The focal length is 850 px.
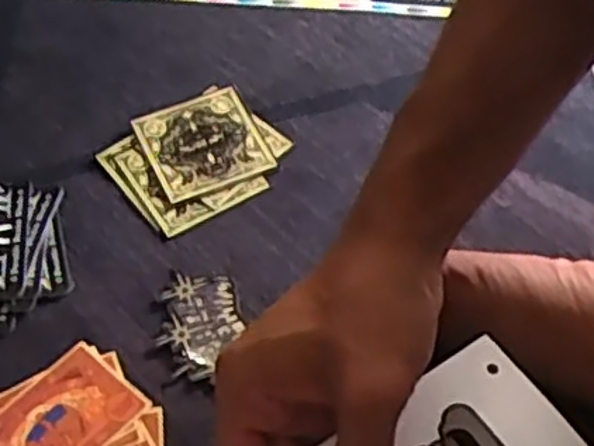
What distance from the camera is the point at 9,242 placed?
45.9 cm

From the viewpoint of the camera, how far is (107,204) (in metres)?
0.48

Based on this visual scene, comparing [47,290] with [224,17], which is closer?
[47,290]

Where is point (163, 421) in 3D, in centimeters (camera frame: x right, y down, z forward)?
(-6.4, 9.6, 41.0)

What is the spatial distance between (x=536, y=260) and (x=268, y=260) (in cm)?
14.1

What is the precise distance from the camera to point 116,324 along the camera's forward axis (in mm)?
436

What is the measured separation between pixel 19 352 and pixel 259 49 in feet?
0.80

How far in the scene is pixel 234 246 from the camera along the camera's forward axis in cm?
46.4

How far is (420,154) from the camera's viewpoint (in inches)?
12.75

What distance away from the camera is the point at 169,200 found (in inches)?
19.04

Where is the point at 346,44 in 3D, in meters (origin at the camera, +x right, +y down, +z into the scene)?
(0.032, -0.116, 0.554)

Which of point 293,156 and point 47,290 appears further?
point 293,156

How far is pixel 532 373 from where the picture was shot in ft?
1.18

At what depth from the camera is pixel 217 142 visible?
50.7cm

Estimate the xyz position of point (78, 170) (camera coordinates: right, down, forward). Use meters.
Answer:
(-0.128, -0.030, 0.494)

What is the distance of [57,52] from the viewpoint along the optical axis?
552mm

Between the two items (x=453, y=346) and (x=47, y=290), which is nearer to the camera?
(x=453, y=346)

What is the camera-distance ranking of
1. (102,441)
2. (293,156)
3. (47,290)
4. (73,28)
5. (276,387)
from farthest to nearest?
1. (73,28)
2. (293,156)
3. (47,290)
4. (102,441)
5. (276,387)

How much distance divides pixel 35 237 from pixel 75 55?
14.4cm

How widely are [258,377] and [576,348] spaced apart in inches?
5.28

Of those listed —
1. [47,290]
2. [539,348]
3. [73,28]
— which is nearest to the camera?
[539,348]

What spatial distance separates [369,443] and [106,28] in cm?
36.7
